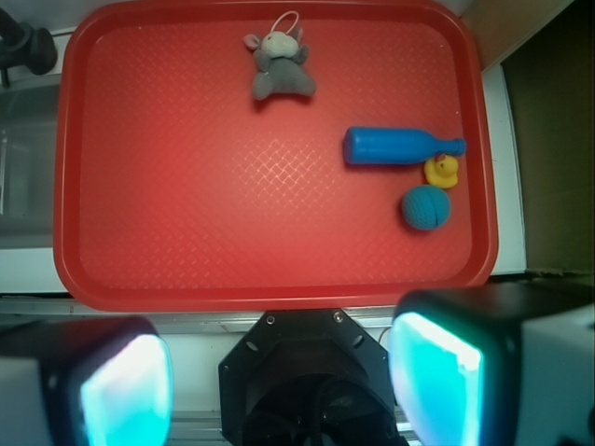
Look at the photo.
depth reading for the point at (x=190, y=369) (centimeters) ... 27.9
the blue bottle depth (from camera) (centimeters) ... 27.6
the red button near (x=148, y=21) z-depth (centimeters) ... not in frame
the point at (x=212, y=399) observed depth (centimeters) ... 27.8
the red tray near (x=223, y=203) range from camera (centimeters) ... 29.0
the grey plush elephant near (x=279, y=65) ↔ the point at (x=219, y=89) distance (centimeters) ... 6.6
teal crocheted ball position in the image ... (x=424, y=205)
